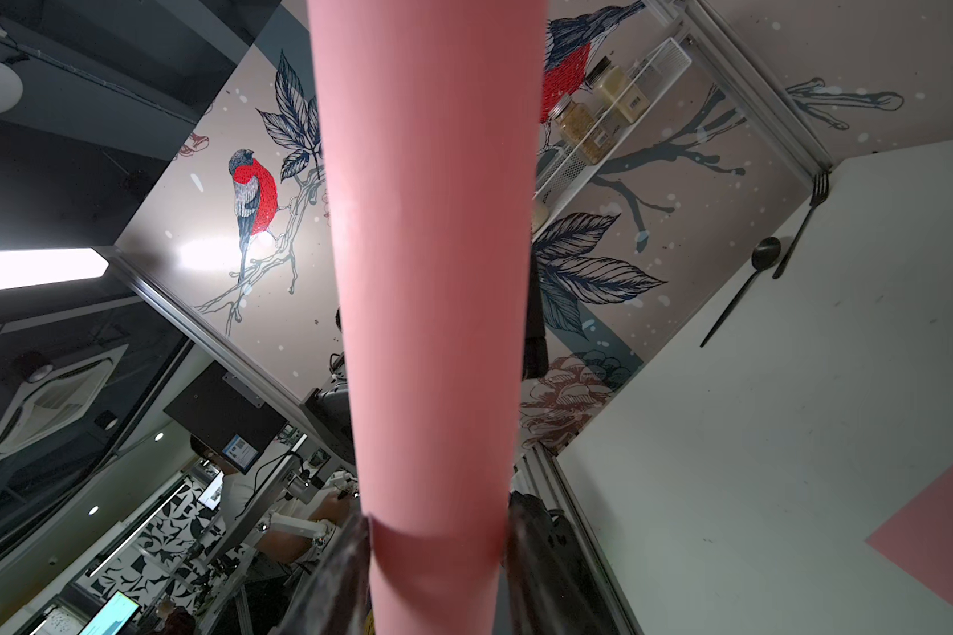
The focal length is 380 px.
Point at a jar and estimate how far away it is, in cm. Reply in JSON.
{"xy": [569, 113], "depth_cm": 64.1}
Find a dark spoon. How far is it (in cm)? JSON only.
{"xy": [767, 251], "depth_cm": 63.4}
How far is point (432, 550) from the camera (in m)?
0.085
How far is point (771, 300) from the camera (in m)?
0.590
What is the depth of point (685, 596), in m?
0.421
